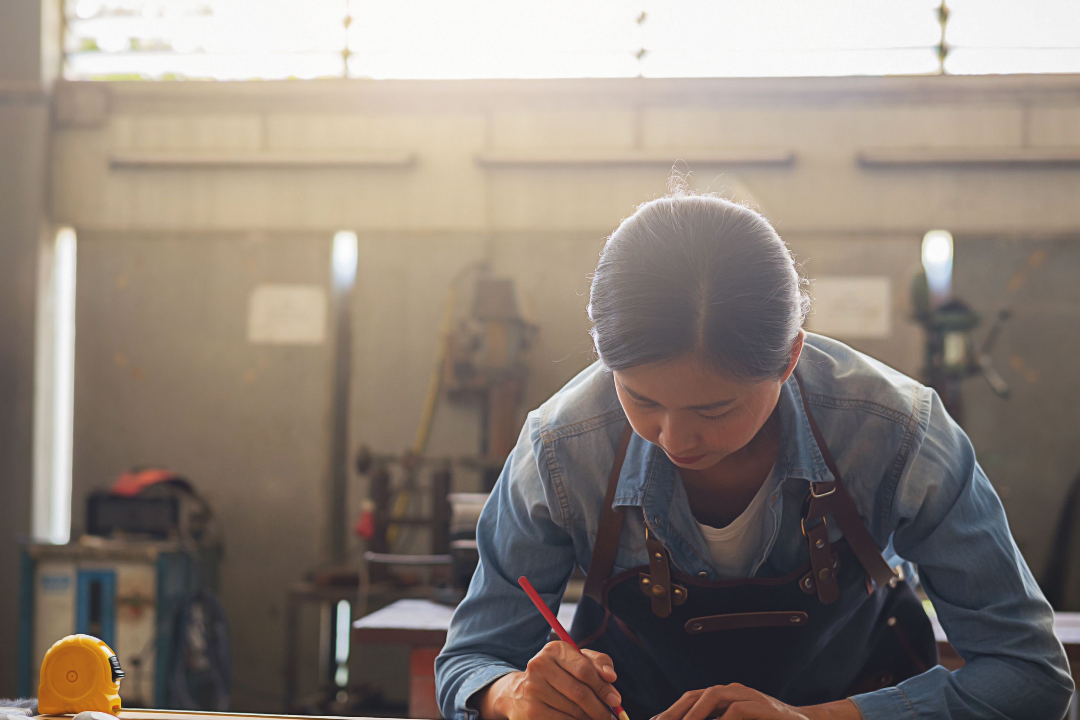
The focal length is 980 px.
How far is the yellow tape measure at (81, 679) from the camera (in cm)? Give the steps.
Edges: (39, 675), (123, 675)
Real size: about 10.1 cm
Size in pixels = 123 - 39 = 84 px
Depth = focal length * real size / size in pixels = 980 * 10.1 / 84 = 117.8 cm
